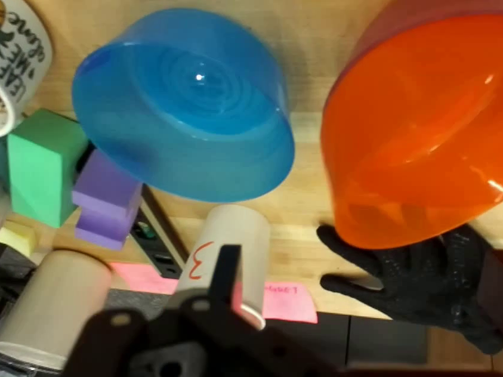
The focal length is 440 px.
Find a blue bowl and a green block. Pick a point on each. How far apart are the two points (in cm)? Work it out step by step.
Blue bowl: pixel (180, 93), depth ≈ 27.1 cm
Green block: pixel (48, 141), depth ≈ 29.2 cm
Gap in the image plane ≈ 9.7 cm
Depth gap = 29.2 − 27.1 = 2.1 cm
Distance = √(gap in the image plane² + depth gap²) = √(9.7² + 2.1²) = 9.9 cm
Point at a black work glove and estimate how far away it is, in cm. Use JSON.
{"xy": [427, 272], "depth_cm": 35.5}
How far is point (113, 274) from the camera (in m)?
0.555
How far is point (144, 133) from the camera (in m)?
0.292
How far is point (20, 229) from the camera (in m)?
0.482
